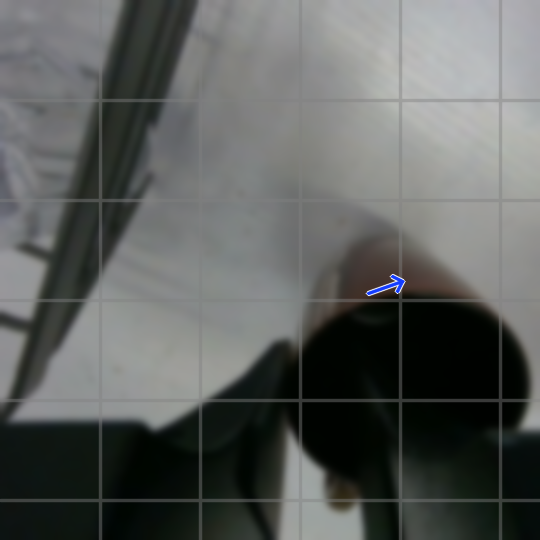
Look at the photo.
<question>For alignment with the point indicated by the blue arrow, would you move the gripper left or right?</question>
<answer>right</answer>
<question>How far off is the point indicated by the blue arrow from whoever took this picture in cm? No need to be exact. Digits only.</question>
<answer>11</answer>
